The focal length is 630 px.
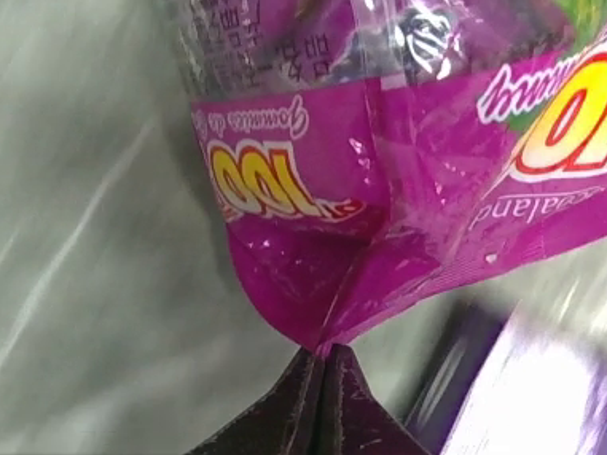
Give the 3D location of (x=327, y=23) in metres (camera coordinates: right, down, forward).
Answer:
(0.004, -0.032, 0.100)

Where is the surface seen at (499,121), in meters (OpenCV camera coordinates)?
(0.033, -0.018, 0.105)

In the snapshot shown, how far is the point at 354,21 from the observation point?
0.099 metres

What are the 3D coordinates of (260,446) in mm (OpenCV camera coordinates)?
(-6, 30, 85)

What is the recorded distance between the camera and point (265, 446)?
8.4 cm

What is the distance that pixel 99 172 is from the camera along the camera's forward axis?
145 millimetres

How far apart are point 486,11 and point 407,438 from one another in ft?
0.219

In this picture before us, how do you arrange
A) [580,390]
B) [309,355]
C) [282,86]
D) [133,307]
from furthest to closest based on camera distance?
[580,390], [133,307], [309,355], [282,86]

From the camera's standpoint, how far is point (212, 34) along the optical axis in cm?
11.5

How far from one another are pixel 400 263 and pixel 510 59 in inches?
1.63

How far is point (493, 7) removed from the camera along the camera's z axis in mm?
99

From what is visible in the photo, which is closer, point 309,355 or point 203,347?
point 309,355

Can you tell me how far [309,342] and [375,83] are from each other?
56 mm

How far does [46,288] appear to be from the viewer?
145 mm

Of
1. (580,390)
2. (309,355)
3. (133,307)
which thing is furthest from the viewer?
(580,390)

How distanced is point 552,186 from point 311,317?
5.8 centimetres

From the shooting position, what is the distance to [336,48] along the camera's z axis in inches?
3.98

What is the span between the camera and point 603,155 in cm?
12.9

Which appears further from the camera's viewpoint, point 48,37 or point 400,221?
point 48,37

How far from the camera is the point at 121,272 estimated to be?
15.2cm

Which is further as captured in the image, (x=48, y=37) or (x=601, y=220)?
(x=601, y=220)

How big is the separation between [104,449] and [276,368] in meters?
0.050

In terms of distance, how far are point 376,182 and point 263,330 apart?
0.079 meters
